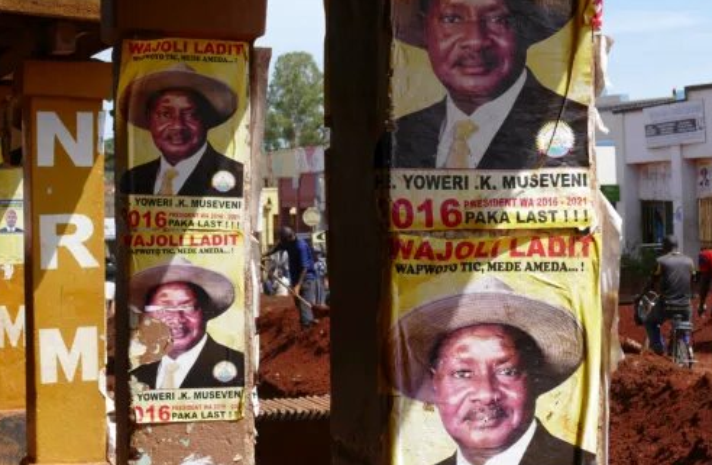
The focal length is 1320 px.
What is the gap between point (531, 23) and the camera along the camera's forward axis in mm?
3612

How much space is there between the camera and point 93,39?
27.7ft

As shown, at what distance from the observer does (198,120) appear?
6.54 metres

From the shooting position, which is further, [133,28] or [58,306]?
[58,306]

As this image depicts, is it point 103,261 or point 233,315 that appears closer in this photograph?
point 233,315

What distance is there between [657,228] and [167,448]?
3128 centimetres

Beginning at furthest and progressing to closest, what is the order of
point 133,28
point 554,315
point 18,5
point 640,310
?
point 640,310
point 18,5
point 133,28
point 554,315

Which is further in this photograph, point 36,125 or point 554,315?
point 36,125

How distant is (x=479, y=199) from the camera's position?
355 centimetres

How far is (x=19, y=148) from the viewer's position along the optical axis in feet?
32.4

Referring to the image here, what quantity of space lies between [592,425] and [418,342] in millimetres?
549

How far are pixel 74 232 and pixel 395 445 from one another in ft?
17.0

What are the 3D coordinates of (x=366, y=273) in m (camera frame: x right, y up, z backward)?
(0.03, -0.12, -3.76)

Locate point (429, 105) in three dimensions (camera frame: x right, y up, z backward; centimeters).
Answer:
(20, 34, -355)

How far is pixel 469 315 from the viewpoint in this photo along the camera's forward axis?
140 inches

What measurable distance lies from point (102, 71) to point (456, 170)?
540 centimetres

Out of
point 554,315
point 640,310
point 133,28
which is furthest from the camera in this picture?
point 640,310

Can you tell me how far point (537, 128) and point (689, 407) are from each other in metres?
6.71

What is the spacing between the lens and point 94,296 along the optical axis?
8342 millimetres

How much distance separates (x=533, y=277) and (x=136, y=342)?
128 inches

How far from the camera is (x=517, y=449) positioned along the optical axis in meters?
3.60

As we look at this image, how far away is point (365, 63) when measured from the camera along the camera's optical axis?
3804 millimetres

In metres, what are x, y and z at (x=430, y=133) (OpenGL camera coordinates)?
(0.20, 0.26, -3.54)
